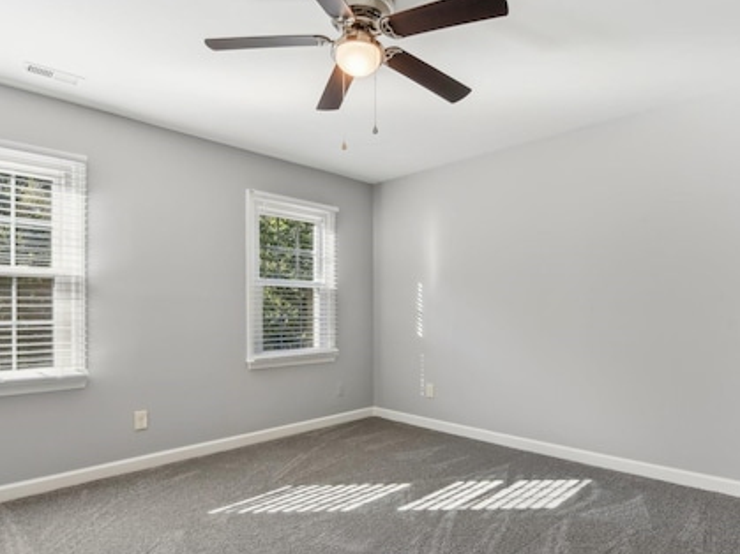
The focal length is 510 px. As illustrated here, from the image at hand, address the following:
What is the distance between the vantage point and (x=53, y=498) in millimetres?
2880

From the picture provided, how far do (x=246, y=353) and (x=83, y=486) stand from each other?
4.55 ft

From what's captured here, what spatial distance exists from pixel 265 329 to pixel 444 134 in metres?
2.07

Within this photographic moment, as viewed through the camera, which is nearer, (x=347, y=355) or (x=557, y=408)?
(x=557, y=408)

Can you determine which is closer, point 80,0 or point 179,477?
point 80,0

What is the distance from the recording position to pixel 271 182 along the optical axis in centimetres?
427

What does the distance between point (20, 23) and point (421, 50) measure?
6.04 feet

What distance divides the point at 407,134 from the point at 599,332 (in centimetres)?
195

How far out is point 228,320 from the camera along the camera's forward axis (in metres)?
3.92

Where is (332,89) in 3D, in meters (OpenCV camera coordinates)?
(-0.17, -0.87, 2.43)

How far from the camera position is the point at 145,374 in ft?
11.4

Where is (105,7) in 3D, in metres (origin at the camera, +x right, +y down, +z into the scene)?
(-1.13, -1.14, 2.28)

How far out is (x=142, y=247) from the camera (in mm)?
3502

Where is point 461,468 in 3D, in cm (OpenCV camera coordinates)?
(64, 132, 339)

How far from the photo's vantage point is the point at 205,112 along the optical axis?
3.38 metres

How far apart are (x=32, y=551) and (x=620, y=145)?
4.02 meters

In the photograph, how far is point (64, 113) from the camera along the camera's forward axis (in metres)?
3.23

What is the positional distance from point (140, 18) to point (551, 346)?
10.4 ft

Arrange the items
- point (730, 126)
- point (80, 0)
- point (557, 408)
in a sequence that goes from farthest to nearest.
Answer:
point (557, 408), point (730, 126), point (80, 0)

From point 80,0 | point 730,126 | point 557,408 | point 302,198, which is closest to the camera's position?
point 80,0

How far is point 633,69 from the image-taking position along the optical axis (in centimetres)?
275

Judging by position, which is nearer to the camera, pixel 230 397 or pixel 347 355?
pixel 230 397

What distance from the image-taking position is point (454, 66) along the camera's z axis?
8.97 ft
